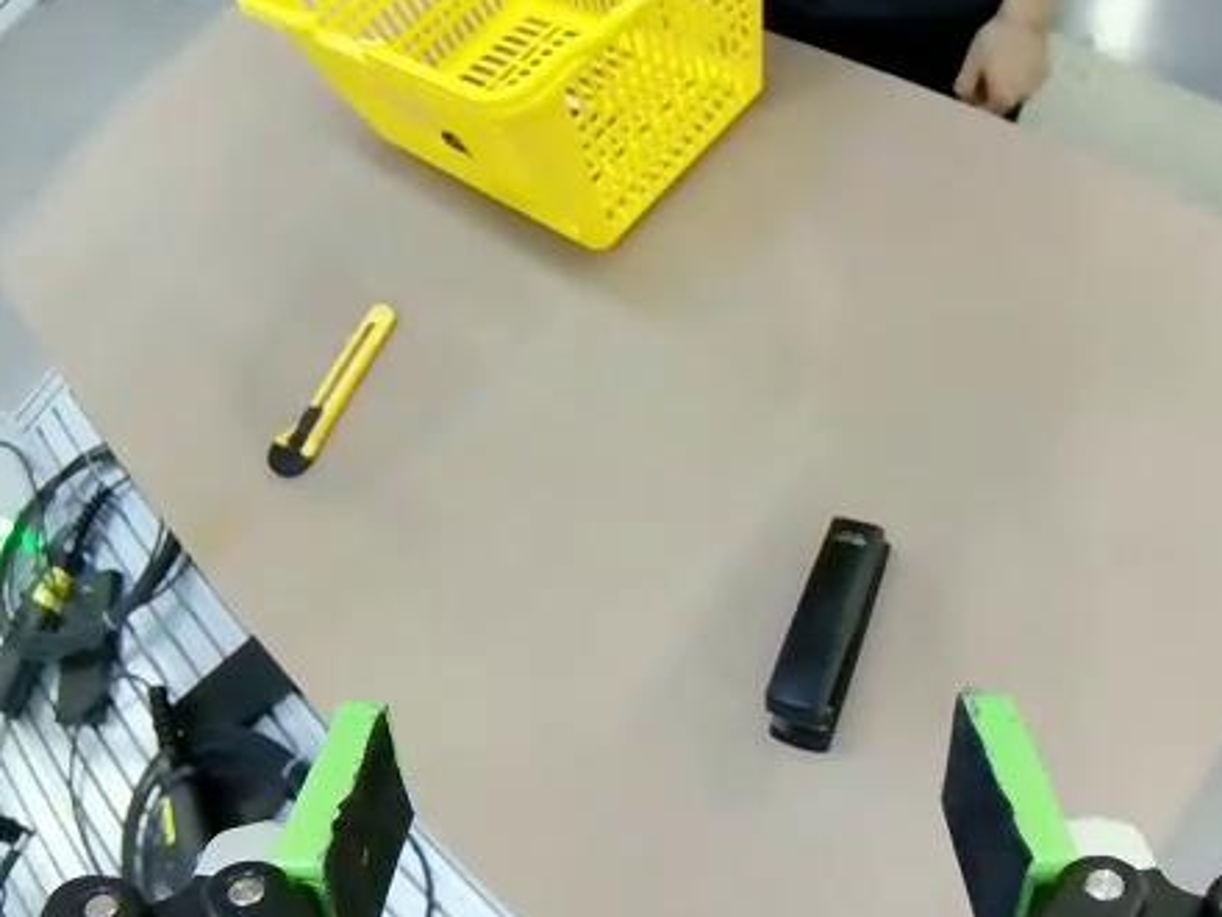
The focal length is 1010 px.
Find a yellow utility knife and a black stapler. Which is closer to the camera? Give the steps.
Yellow utility knife: pixel (334, 393), depth ~ 68.8 cm
Black stapler: pixel (829, 629), depth ~ 48.7 cm
Depths: 48.7 < 68.8
Answer: black stapler
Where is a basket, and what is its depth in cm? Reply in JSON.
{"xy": [640, 112], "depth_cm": 62.4}
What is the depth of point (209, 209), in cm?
85.5
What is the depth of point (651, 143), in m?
0.65
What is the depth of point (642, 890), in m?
0.48
